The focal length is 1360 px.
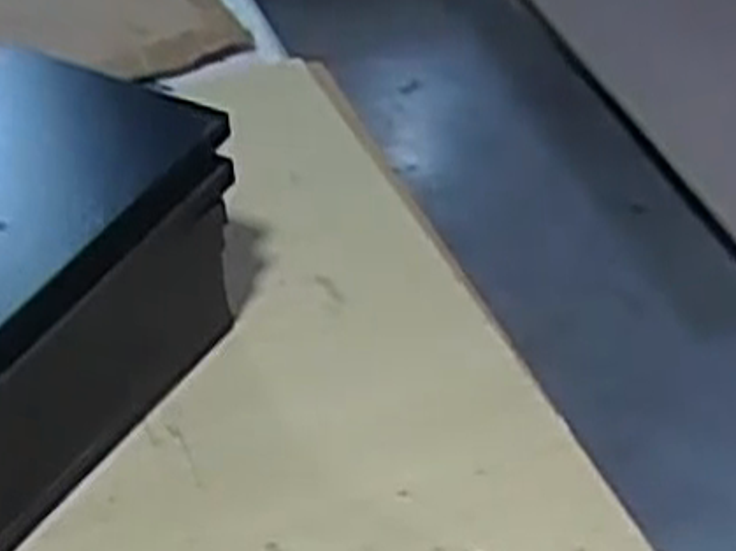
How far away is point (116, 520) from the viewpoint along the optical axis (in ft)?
1.742

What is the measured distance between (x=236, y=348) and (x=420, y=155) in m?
1.365

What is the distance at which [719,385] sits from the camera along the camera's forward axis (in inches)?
62.04

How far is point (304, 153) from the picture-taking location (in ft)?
2.188

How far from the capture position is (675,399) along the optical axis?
5.115 ft

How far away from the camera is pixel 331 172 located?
2.190ft

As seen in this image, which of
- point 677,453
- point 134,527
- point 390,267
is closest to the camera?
point 134,527

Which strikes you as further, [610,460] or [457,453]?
[610,460]

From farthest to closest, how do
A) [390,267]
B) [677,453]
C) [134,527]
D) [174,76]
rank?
[677,453] → [174,76] → [390,267] → [134,527]

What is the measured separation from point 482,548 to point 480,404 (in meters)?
0.066

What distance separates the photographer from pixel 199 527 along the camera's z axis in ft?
1.746

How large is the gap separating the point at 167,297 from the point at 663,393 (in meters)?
1.082

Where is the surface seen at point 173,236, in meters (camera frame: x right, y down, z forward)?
(-0.078, -0.016, 0.548)

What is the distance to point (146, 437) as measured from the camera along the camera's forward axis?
56.6 centimetres

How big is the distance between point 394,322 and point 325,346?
0.033 m

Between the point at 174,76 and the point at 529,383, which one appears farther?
the point at 174,76

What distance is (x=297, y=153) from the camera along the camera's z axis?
26.06 inches

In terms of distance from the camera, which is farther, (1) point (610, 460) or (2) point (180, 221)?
(1) point (610, 460)

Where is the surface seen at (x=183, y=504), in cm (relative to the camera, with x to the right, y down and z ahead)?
(-7.4, 9.2, 53.8)

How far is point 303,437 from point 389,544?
67 millimetres

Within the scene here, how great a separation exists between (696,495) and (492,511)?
1055mm

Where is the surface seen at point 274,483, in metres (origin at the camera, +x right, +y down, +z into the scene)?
(-0.038, 0.084, 0.544)

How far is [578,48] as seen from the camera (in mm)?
1535
